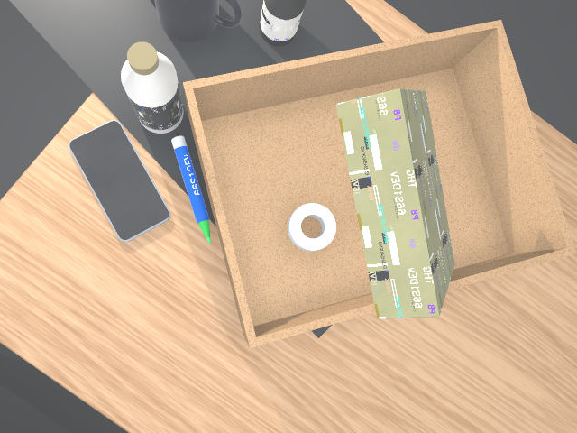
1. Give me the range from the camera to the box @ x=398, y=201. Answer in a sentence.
In this image, the depth of the box @ x=398, y=201 is roughly 0.448 m.
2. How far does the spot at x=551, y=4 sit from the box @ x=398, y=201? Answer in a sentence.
Measured point to point, the box @ x=398, y=201 and the spot at x=551, y=4 are 1.816 m apart.
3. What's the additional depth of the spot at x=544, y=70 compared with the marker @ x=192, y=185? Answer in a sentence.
The depth of the spot at x=544, y=70 exceeds that of the marker @ x=192, y=185 by 1.162 m.
